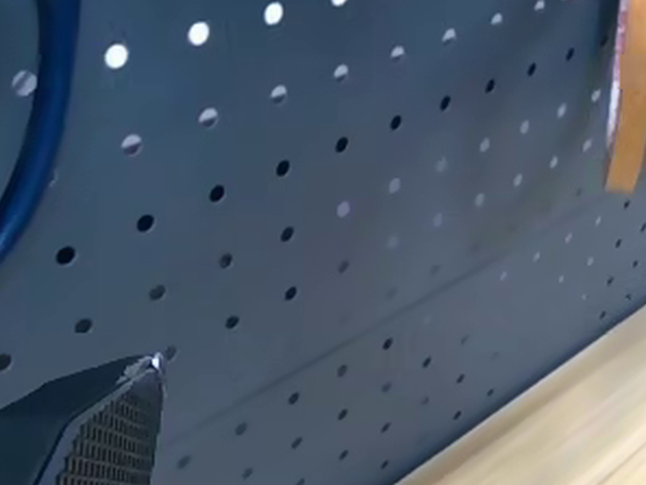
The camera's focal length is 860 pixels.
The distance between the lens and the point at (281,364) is 0.31 meters.
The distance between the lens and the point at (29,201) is 0.18 meters.
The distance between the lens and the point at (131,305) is 0.25 meters.
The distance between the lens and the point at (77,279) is 0.23 meters.
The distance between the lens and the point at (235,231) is 0.26 meters.
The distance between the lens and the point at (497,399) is 0.42 meters.
